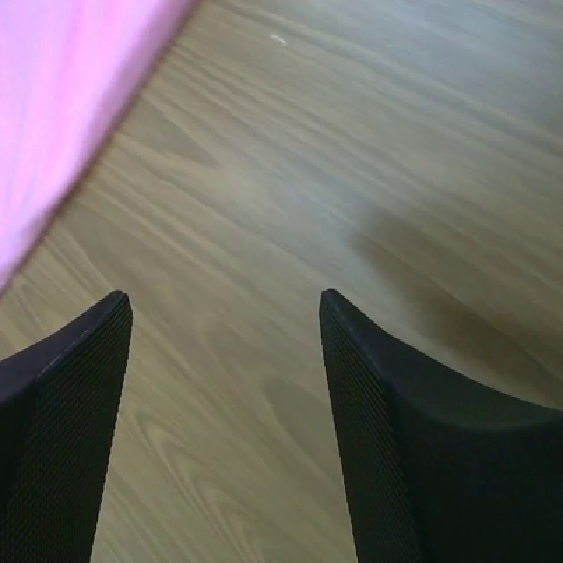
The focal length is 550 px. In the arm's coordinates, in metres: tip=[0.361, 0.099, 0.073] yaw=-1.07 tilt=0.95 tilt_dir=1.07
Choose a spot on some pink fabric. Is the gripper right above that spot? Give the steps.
Pink fabric: at (24, 10)
Where the gripper would land: (321, 271)
Error right in the image ≈ -0.170 m
Error up in the image ≈ 0.117 m
Image right, in the arm's axes = (cos(yaw), sin(yaw)) = (cos(-1.07), sin(-1.07)) = (0.480, -0.877)
Image up, in the arm's axes = (-sin(yaw), cos(yaw)) = (0.877, 0.480)
Move = error right × image right + error up × image up = -0.170 × (0.480, -0.877) + 0.117 × (0.877, 0.480) = (0.021, 0.205) m
Target = tip + move = (0.361, 0.099) + (0.021, 0.205) = (0.382, 0.304) m
Length of the move = √(0.021² + 0.205²) = 0.206 m
Lined up (within 0.02 m)? 0.206 ≥ 0.02, so no
